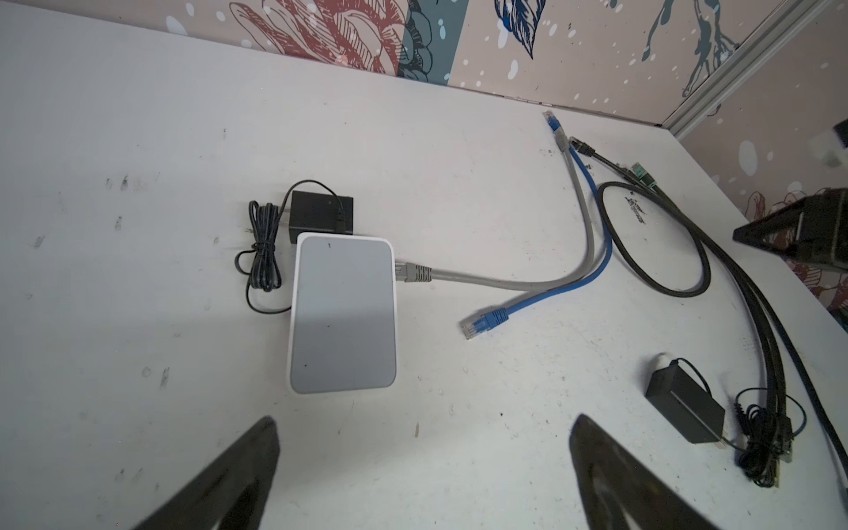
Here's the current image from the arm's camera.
Looking at the image, how far left or right of the fingertips is the loose blue plug at pixel <482, 321>?
(A) left 53 mm
(B) right 53 mm
B
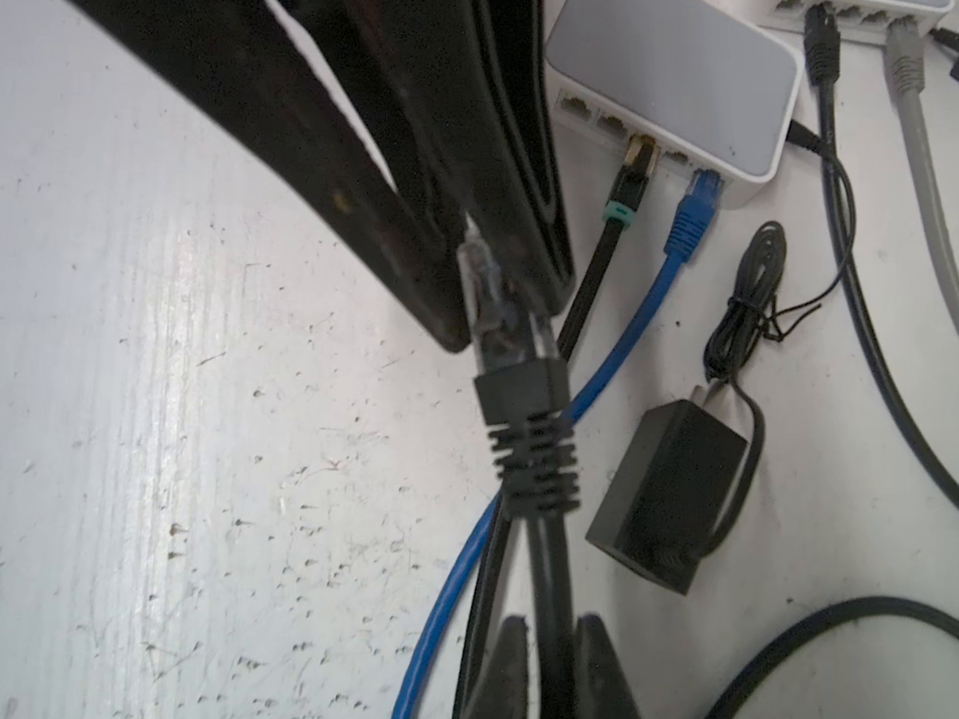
Looking at the image, how far left or right of the fingertips is the black power adapter at pixel <670, 489>?
(A) left 37 mm
(B) right 37 mm
B
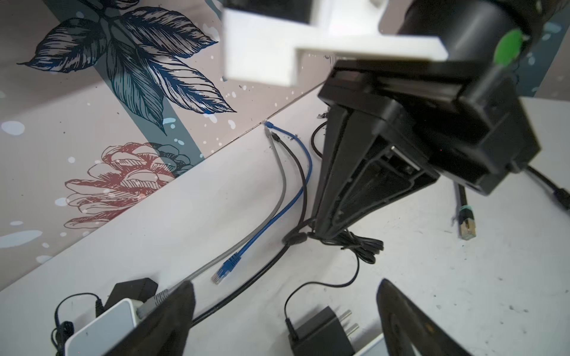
Looking at the image, how far left or right of the fingertips is the adapter at pixel <321, 336>?
(A) left 35 mm
(B) right 35 mm
B
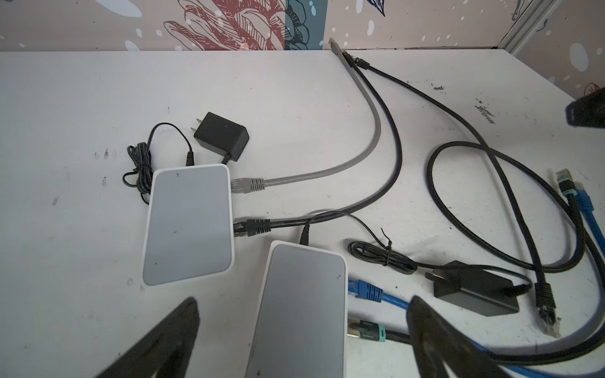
Looking at the image, how far left or right of the fingertips is the green-banded plug at pixel <367, 329>?
(A) left 53 mm
(B) right 53 mm
B
